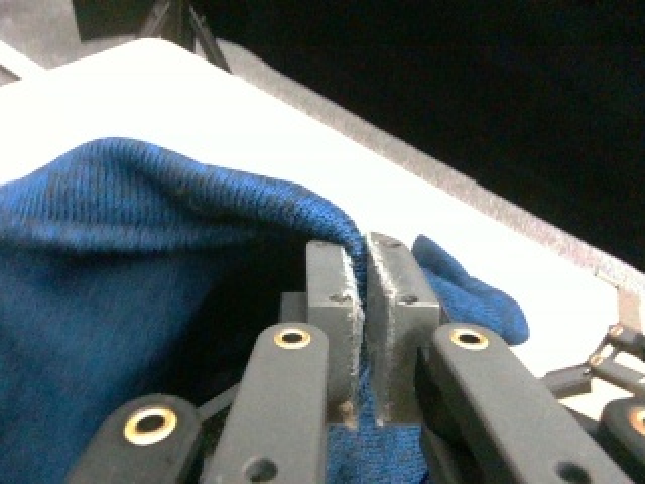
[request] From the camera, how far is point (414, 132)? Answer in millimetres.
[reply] 1301 millimetres.
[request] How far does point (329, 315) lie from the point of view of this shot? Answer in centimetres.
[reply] 8.0 centimetres.
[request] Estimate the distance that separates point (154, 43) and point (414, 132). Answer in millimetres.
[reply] 974 millimetres.
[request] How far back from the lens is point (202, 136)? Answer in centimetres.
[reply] 36.7 centimetres.
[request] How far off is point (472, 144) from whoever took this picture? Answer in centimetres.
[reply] 120.6 centimetres.
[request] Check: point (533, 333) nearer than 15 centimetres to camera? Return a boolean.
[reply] False
